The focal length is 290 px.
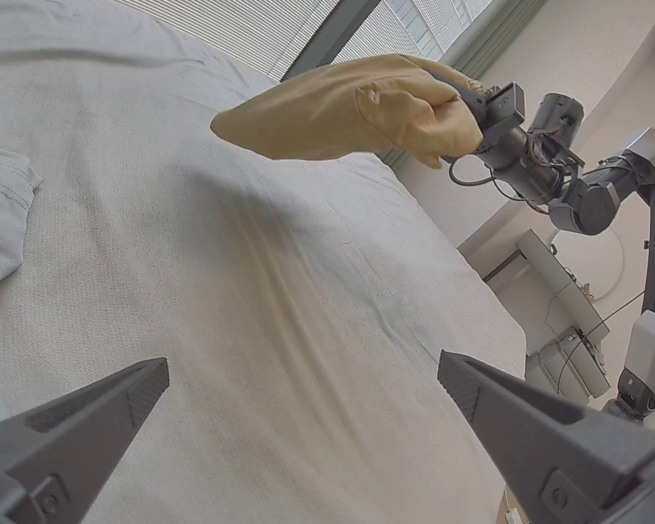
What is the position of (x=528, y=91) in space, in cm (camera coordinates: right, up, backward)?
(142.9, 110.9, -156.3)

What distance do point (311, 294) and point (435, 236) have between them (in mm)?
805

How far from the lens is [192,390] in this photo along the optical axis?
0.178 metres

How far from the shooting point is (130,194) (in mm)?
230

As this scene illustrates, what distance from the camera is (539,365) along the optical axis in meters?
2.123

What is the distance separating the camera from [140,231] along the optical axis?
218mm

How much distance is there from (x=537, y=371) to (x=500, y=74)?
234.4 centimetres

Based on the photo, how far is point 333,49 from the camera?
1177mm

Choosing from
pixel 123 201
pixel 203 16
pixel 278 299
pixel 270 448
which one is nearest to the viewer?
pixel 270 448

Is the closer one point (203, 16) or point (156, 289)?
point (156, 289)

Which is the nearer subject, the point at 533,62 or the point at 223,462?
the point at 223,462

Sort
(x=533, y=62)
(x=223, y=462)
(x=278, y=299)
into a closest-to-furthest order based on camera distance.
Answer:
(x=223, y=462) → (x=278, y=299) → (x=533, y=62)

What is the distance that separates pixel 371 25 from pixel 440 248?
46.66 inches

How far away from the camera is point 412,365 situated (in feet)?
1.250

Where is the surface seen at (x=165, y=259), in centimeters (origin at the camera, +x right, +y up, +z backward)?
(-13.6, -0.1, -22.3)

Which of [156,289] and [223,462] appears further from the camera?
[156,289]

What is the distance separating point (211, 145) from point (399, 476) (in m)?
0.464

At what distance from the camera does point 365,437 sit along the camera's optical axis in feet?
0.830

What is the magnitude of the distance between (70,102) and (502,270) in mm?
2797

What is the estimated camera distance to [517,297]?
2.317m

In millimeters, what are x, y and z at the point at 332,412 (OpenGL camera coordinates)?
(6, -135, -248)

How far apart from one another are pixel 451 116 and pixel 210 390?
279 millimetres

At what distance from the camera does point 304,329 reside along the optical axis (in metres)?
0.292
